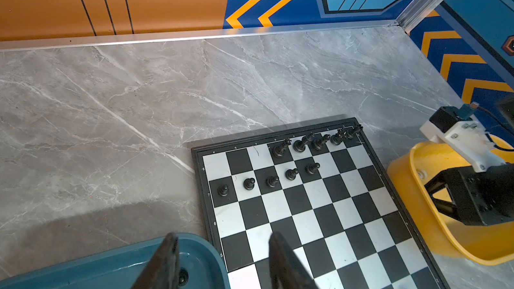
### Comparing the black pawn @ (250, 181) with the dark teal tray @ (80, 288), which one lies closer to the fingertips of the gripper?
black pawn

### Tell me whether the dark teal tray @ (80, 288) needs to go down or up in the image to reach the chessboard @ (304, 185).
up

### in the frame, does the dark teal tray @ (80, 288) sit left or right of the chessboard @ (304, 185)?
left

